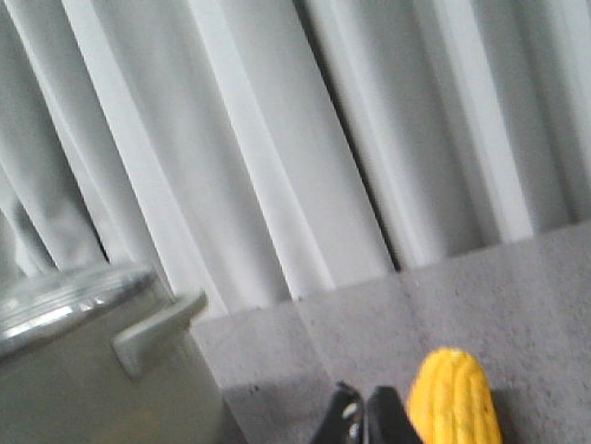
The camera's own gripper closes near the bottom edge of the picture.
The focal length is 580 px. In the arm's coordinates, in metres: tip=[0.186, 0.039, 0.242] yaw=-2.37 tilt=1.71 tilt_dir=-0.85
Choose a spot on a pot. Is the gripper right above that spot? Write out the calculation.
Pot: at (84, 437)
Where the gripper would land: below the image
Gap right in the image ≈ -0.169 m
Gap up in the image ≈ 0.177 m
Image right, in the arm's axes = (cos(yaw), sin(yaw)) = (cos(-2.37), sin(-2.37)) = (-0.717, -0.697)
Image up, in the arm's axes = (-sin(yaw), cos(yaw)) = (0.697, -0.717)
Move = gap right · image right + gap up · image up = -0.169 · (-0.717, -0.697) + 0.177 · (0.697, -0.717) = (0.245, -0.009) m
Goal = tip + move = (0.186, 0.039) + (0.245, -0.009) = (0.431, 0.030) m
Length of the move = √(0.245² + (-0.009)²) = 0.245 m
Lined up (within 0.02 m)? 0.245 ≥ 0.02, so no
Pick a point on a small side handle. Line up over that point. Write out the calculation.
Small side handle: at (155, 330)
Where the gripper would land: below the image
Gap right in the image ≈ -0.125 m
Gap up in the image ≈ 0.209 m
Image right, in the arm's axes = (cos(yaw), sin(yaw)) = (cos(-2.37), sin(-2.37)) = (-0.717, -0.697)
Image up, in the arm's axes = (-sin(yaw), cos(yaw)) = (0.697, -0.717)
Move = gap right · image right + gap up · image up = -0.125 · (-0.717, -0.697) + 0.209 · (0.697, -0.717) = (0.235, -0.063) m
Goal = tip + move = (0.186, 0.039) + (0.235, -0.063) = (0.421, -0.024) m
Length of the move = √(0.235² + (-0.063)²) = 0.243 m
Lined up before the move (within 0.02 m)? 0.243 ≥ 0.02, so no
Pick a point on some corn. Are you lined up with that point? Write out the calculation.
Corn: at (461, 430)
Where the gripper would land: below the image
Gap right in the image ≈ 0.019 m
Gap up in the image ≈ 0.132 m
Image right, in the arm's axes = (cos(yaw), sin(yaw)) = (cos(-2.37), sin(-2.37)) = (-0.717, -0.697)
Image up, in the arm's axes = (-sin(yaw), cos(yaw)) = (0.697, -0.717)
Move = gap right · image right + gap up · image up = 0.019 · (-0.717, -0.697) + 0.132 · (0.697, -0.717) = (0.078, -0.108) m
Goal = tip + move = (0.186, 0.039) + (0.078, -0.108) = (0.264, -0.069) m
Length of the move = √(0.078² + (-0.108)²) = 0.133 m
Lined up (within 0.02 m)? 0.133 ≥ 0.02, so no
